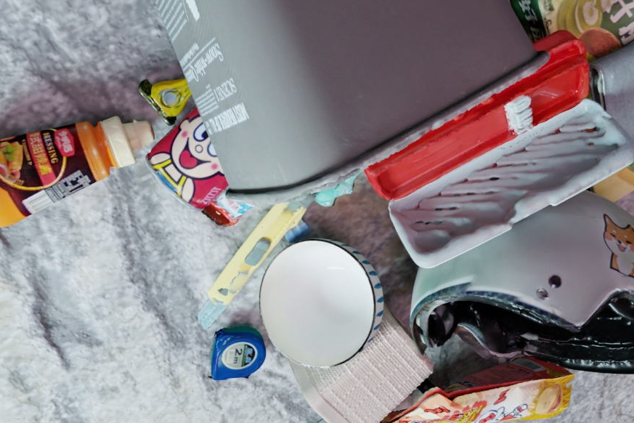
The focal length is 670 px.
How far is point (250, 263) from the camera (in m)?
0.613
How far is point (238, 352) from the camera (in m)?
0.648
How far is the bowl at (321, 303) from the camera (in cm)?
62.6
